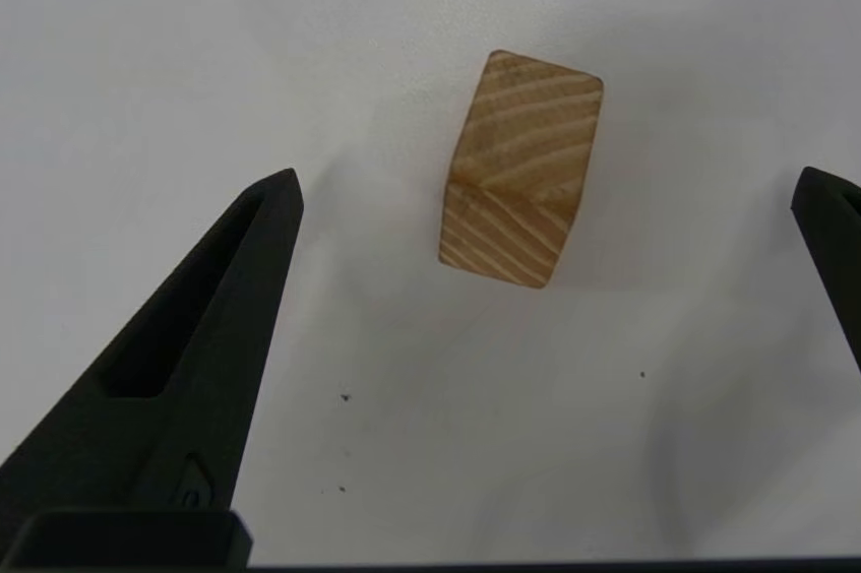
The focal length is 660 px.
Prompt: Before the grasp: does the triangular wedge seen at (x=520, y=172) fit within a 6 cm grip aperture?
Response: Yes

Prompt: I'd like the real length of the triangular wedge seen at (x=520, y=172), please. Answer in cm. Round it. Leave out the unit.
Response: 5

